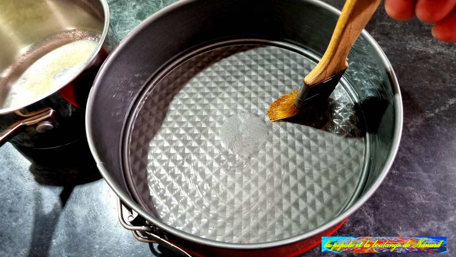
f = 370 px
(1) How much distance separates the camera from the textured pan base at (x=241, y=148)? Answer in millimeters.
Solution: 369 mm
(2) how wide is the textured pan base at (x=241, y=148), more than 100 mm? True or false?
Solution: True
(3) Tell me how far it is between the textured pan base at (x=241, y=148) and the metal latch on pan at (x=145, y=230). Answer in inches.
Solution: 4.9 in
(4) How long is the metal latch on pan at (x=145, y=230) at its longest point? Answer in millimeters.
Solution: 74 mm
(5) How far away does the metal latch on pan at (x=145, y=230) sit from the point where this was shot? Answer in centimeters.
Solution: 29.4 cm
